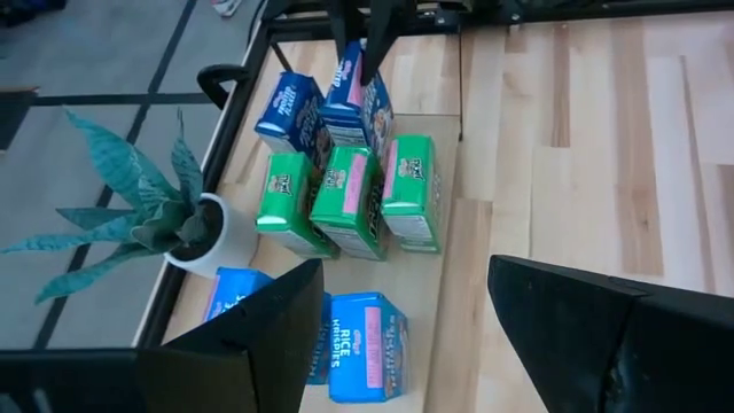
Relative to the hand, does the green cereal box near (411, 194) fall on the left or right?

right

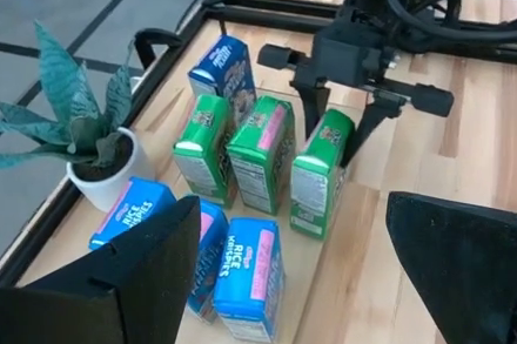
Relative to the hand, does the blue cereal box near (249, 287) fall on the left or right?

left

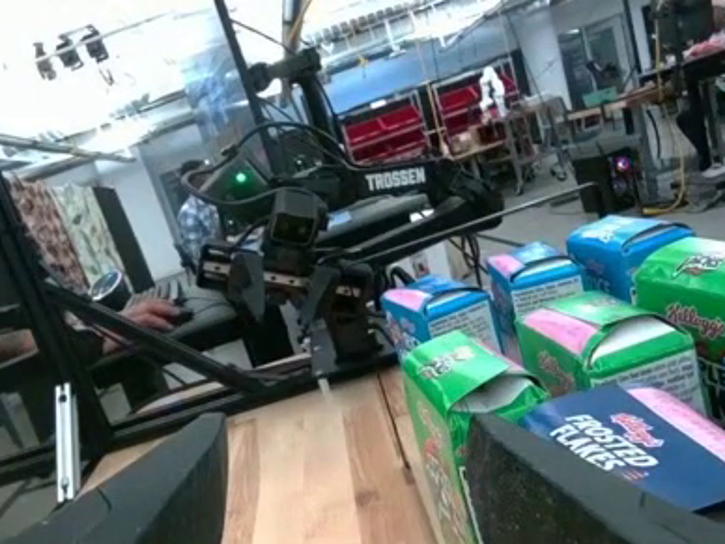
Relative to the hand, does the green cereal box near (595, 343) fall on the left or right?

right

